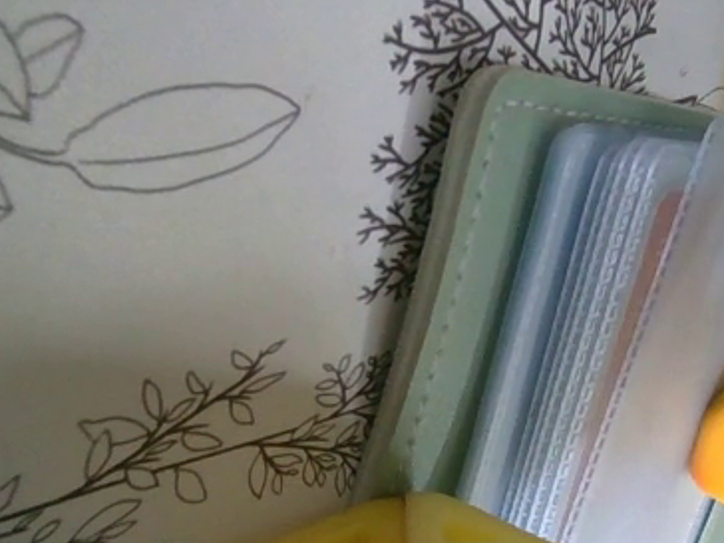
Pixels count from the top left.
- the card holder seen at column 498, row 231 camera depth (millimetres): 84
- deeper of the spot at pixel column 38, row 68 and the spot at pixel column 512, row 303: spot at pixel column 512, row 303
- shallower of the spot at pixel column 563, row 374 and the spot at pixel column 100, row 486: spot at pixel column 100, row 486
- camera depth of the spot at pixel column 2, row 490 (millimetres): 63
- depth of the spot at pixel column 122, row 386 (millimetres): 67
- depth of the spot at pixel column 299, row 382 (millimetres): 80
